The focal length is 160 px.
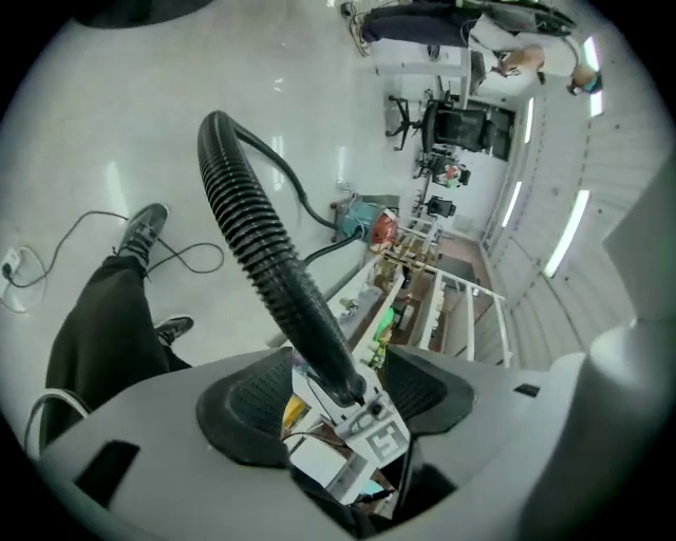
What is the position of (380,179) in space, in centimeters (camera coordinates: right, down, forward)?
(47.6, -101.7, 165.0)

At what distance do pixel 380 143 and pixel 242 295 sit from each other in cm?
176.0

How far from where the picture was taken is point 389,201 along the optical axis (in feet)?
3.925

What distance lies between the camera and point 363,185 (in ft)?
4.582

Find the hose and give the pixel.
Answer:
(255,243)

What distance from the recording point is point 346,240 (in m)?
1.016

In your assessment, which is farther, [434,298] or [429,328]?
[434,298]

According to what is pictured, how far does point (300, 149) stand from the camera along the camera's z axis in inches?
27.79

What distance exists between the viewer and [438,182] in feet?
9.269

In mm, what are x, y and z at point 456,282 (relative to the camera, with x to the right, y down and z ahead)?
(1587, 186, 1873)

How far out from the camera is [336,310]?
1.407 m

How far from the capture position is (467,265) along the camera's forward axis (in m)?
2.539

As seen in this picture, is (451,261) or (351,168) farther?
(451,261)

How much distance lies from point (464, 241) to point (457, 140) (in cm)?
450.9

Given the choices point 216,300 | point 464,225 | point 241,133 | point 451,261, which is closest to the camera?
point 241,133

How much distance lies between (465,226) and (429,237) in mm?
3577

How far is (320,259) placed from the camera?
1.296 metres

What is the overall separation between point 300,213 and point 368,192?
922mm
